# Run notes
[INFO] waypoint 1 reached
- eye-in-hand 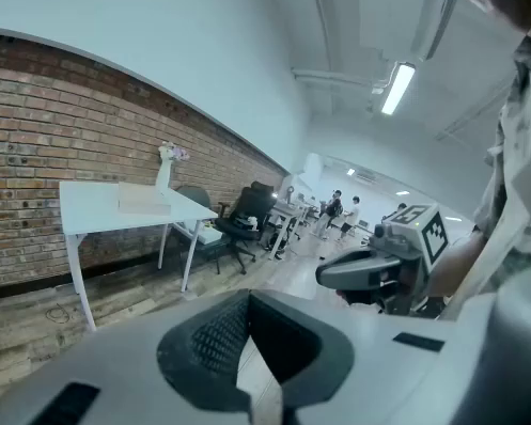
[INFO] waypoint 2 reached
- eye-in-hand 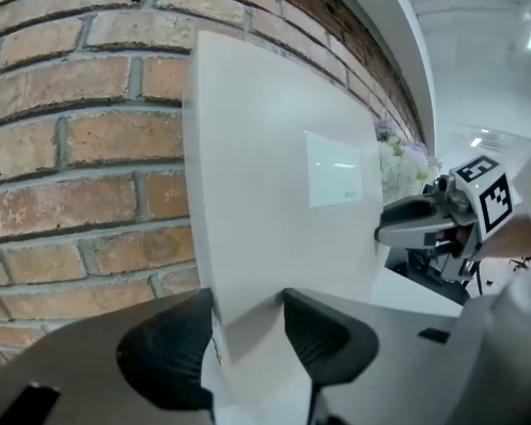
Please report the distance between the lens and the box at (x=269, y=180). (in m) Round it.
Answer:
0.1 m
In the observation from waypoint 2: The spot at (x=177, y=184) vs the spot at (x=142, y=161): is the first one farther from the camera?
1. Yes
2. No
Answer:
1
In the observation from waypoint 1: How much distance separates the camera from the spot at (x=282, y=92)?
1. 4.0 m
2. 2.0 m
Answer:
2
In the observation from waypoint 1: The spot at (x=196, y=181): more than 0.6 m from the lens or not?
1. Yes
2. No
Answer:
1
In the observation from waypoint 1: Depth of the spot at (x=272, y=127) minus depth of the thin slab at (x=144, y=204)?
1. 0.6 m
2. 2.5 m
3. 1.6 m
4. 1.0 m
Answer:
3
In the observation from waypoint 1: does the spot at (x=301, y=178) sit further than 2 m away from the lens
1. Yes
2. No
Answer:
1
